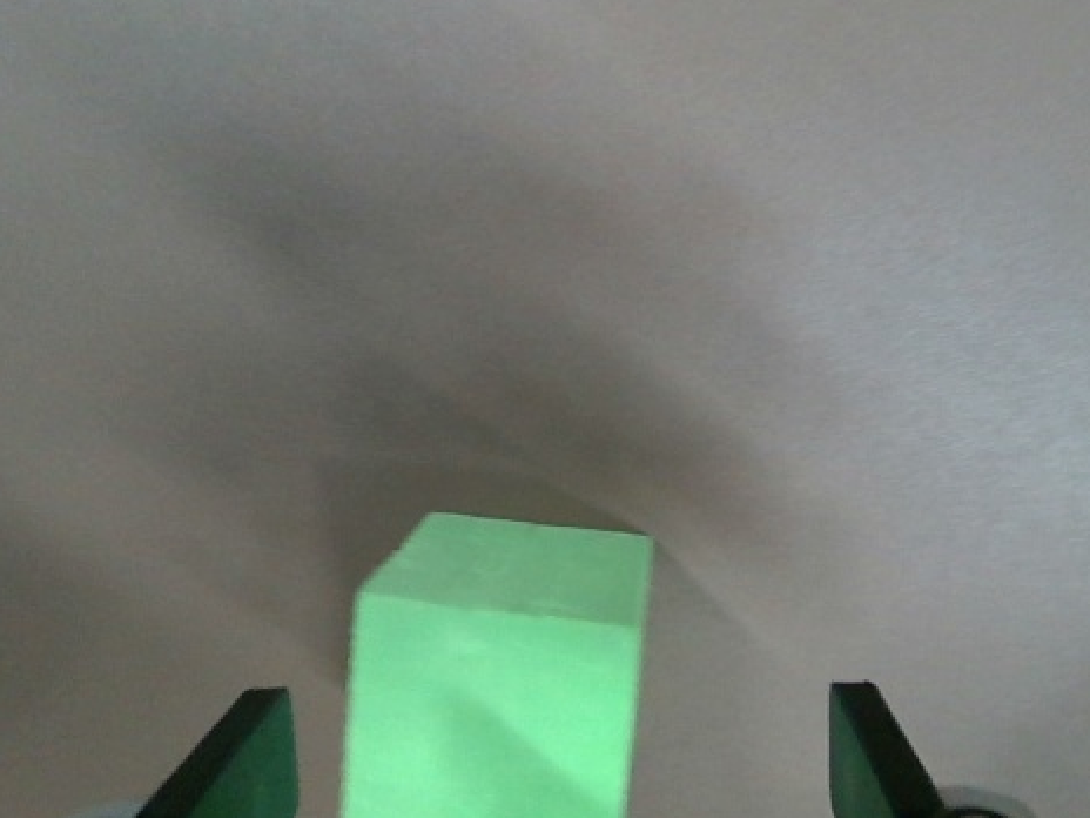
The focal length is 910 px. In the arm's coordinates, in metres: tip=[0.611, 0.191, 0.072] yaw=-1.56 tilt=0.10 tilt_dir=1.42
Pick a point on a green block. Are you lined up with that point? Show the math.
Green block: at (501, 628)
Going straight down, the gripper lands at: (576, 654)
Offset right in the picture: about -0.015 m
Offset up in the picture: about 0.004 m
Picture right, in the arm's axes = (cos(yaw), sin(yaw)) = (cos(-1.56), sin(-1.56)) = (0.011, -1.000)
Picture up, in the arm's axes = (-sin(yaw), cos(yaw)) = (1.000, 0.011)
Move = offset right * picture right + offset up * picture up = -0.015 * (0.011, -1.000) + 0.004 * (1.000, 0.011) = (0.004, 0.015) m
Target = tip + move = (0.611, 0.191) + (0.004, 0.015) = (0.615, 0.206) m
Length of the move = sqrt(0.004^2 + 0.015^2) = 0.016 m
Lined up (within 0.02 m)? 0.016 < 0.02, so yes
